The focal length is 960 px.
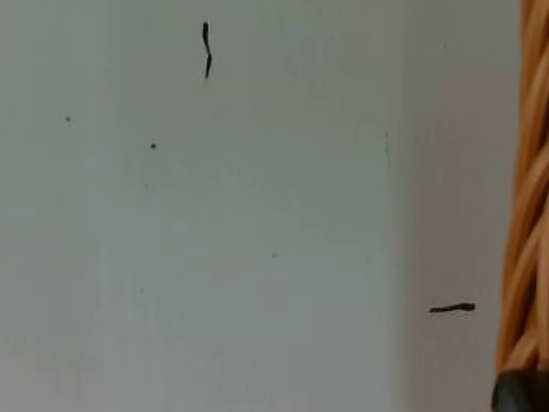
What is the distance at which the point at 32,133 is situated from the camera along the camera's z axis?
223mm

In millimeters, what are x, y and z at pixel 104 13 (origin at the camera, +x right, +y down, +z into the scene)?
(-40, -45, 225)

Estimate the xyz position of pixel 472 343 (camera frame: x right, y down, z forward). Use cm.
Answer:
(5.4, 3.8, 27.2)

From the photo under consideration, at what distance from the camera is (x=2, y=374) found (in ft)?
0.748

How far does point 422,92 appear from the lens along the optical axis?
25.4 cm

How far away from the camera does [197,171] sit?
23.8 cm

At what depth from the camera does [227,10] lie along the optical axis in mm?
234

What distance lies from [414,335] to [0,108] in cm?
12.5

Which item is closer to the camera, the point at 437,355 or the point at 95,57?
the point at 95,57

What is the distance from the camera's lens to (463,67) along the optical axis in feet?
0.844

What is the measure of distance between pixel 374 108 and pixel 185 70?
0.051 meters

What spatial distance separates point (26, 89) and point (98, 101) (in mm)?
17

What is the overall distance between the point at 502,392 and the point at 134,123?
13.6 cm

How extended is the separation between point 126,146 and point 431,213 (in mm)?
85

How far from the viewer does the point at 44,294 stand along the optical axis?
22.9cm

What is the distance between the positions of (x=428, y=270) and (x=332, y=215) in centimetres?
3.3

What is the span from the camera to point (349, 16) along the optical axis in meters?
0.244

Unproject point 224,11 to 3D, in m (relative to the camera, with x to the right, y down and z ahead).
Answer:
(-0.012, -0.047, 0.234)

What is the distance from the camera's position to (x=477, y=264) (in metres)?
0.269
